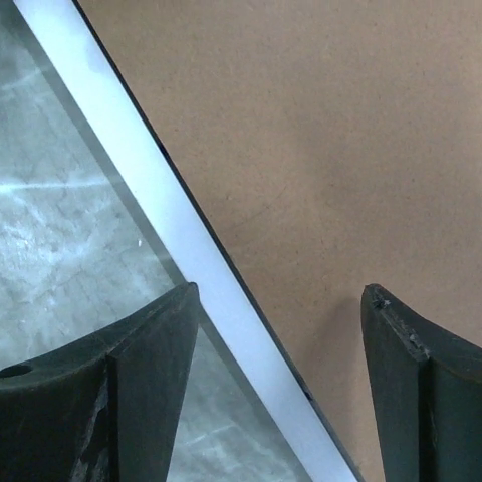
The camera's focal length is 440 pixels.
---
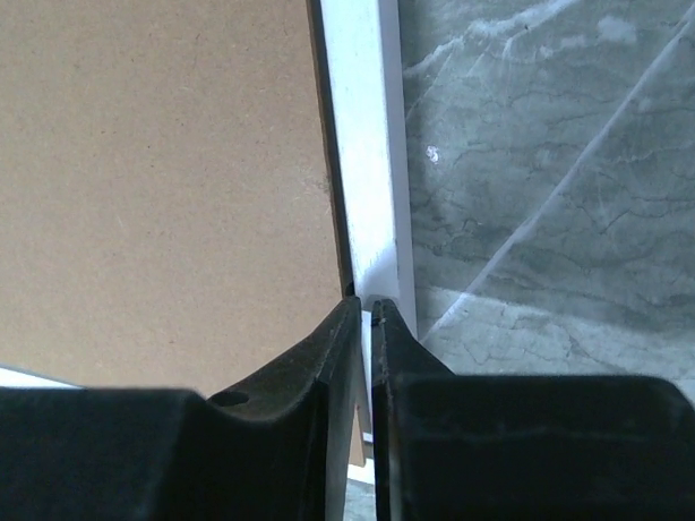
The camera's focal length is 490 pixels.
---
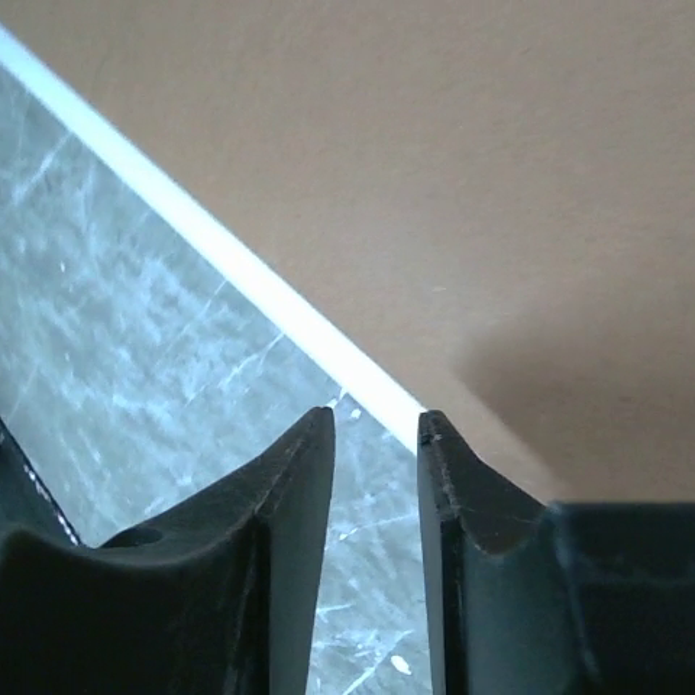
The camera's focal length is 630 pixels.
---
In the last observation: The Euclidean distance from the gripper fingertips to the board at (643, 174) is 3.5 inches.
